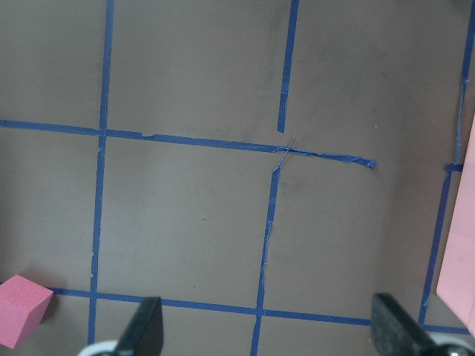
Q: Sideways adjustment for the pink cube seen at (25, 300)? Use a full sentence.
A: Lining my fingers up with the pink cube seen at (25, 300) takes a sideways move of 30.0 centimetres left.
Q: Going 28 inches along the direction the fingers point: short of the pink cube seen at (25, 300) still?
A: no
